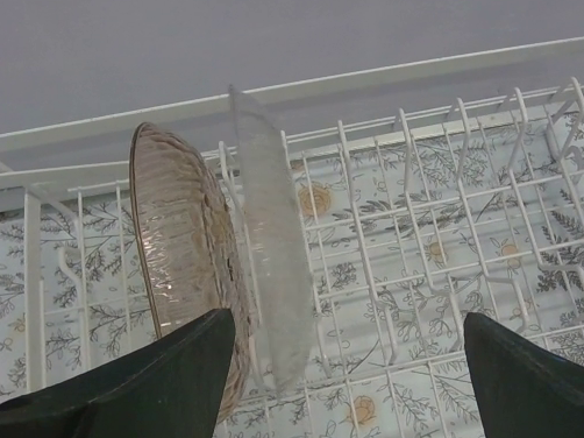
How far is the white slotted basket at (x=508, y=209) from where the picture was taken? approx. 36.7 centimetres
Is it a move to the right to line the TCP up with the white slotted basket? yes
